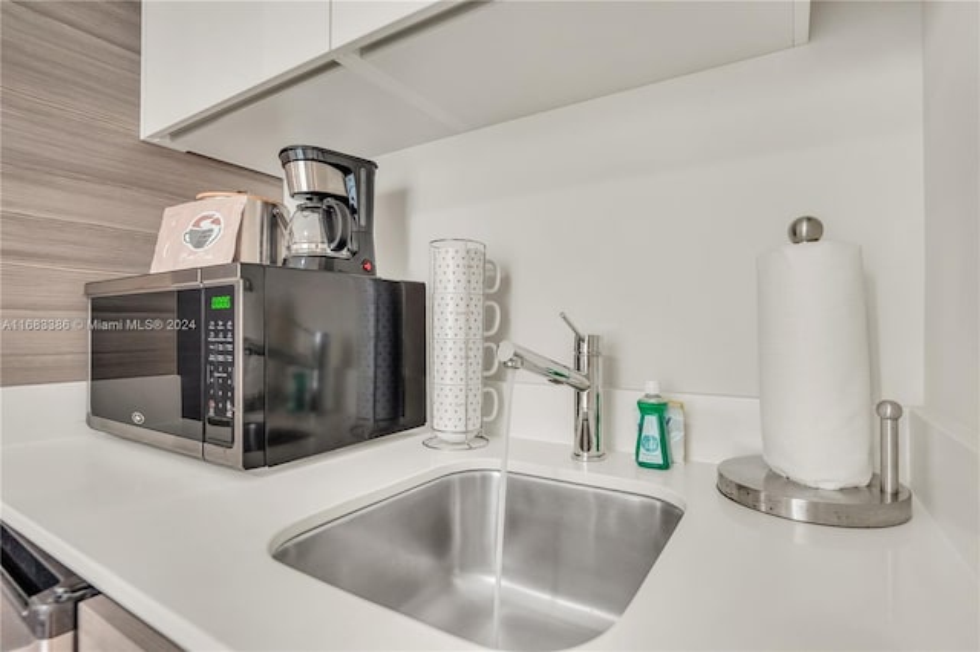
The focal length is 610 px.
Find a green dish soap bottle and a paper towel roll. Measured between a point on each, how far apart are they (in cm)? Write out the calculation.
Green dish soap bottle: pixel (653, 429), depth ≈ 84.7 cm
Paper towel roll: pixel (813, 363), depth ≈ 66.3 cm
Gap in the image plane ≈ 16.2 cm
Depth gap = 84.7 − 66.3 = 18.4 cm
Distance = √(gap in the image plane² + depth gap²) = √(16.2² + 18.4²) = 24.5 cm
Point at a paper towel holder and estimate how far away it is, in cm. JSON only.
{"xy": [826, 502], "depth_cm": 64.4}
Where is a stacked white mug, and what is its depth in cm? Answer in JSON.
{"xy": [460, 342], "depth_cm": 96.9}
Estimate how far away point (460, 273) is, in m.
0.967
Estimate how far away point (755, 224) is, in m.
0.845
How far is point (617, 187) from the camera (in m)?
0.953
